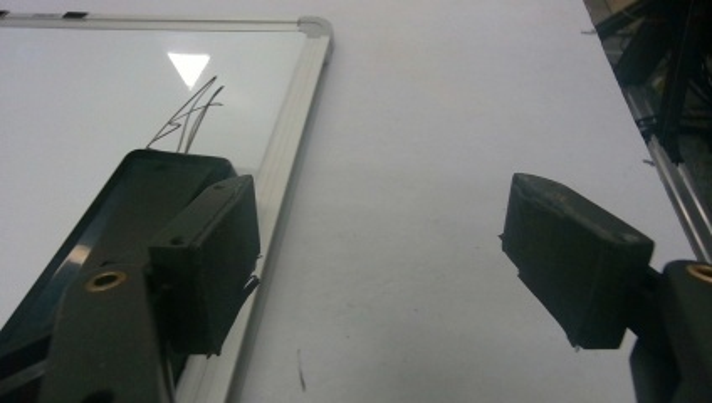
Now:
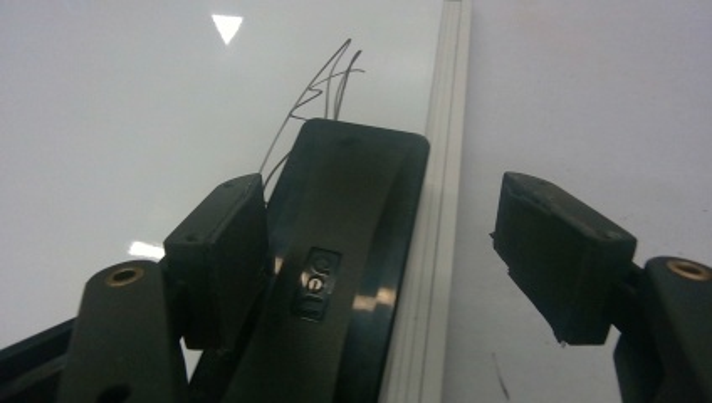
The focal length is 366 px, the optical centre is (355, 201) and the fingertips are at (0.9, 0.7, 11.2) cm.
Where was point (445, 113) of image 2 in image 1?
[284, 138]
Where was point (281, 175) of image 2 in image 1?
[93, 202]
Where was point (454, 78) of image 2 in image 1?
[297, 106]
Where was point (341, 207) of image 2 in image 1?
[140, 225]
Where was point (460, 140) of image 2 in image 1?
[292, 160]
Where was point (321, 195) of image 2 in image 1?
[124, 216]
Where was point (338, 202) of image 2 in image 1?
[138, 221]
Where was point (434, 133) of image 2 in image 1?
[270, 156]
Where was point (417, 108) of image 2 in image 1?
[261, 135]
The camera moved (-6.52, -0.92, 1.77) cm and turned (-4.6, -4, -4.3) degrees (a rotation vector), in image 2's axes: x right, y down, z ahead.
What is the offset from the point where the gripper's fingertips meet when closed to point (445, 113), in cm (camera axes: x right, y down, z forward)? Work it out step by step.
In image 1: (284, 138)
Lens distortion: small
Corrected for the turn = (284, 138) rotated by (4.6, 4, 4.3) degrees = (315, 104)
Disparity in x = 315 - 445 = -130 px
Pixels from centre = 315 - 355 = -40 px
Depth = (focal length × move right - pixels from centre × move ahead) / disparity = (366 × (-6.52) - (-40) × 1.77) / (-130) = (-2386.32 - (-70.8)) / (-130) = -2315.52 / (-130) = 17.8 cm
Right of the camera = (x - centre x) × depth / focal length = (445 - 355) × 17.8 / 366 = 4.4 cm
Down from the camera = (y - centre y) × depth / focal length = (113 - 201) × 17.8 / 366 = -4.3 cm
From the fingertips = (right, down, depth) - fingertips = (4.4, -4.3, 17.8) - (0.9, 0.7, 11.2) = (3.5, -5.0, 6.6) cm
Would closing now pinch that exact spot? no
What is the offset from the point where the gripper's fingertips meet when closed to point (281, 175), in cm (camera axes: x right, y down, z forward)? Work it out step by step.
In image 1: (93, 202)
Lens distortion: small
Corrected for the turn = (93, 202) rotated by (4.6, 4, 4.3) degrees = (130, 155)
Disparity in x = 130 - 281 = -151 px
Pixels from centre = 130 - 355 = -225 px
Depth = (focal length × move right - pixels from centre × move ahead) / disparity = (366 × (-6.52) - (-225) × 1.77) / (-151) = (-2386.32 - (-398.25)) / (-151) = -1988.07 / (-151) = 13.2 cm
Right of the camera = (x - centre x) × depth / focal length = (281 - 355) × 13.2 / 366 = -2.7 cm
Down from the camera = (y - centre y) × depth / focal length = (175 - 201) × 13.2 / 366 = -0.9 cm
From the fingertips = (right, down, depth) - fingertips = (-2.7, -0.9, 13.2) - (0.9, 0.7, 11.2) = (-3.6, -1.6, 2.0) cm
Would closing now pinch that exact spot? no
